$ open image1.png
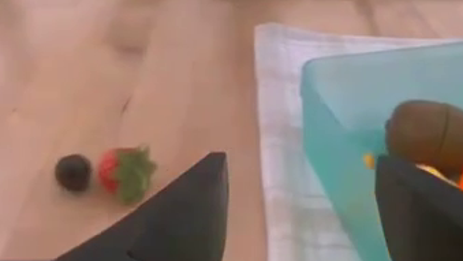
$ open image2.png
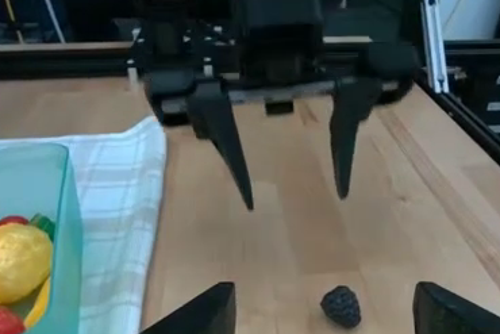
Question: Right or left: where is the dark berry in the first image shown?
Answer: left

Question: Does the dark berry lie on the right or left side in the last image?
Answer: right

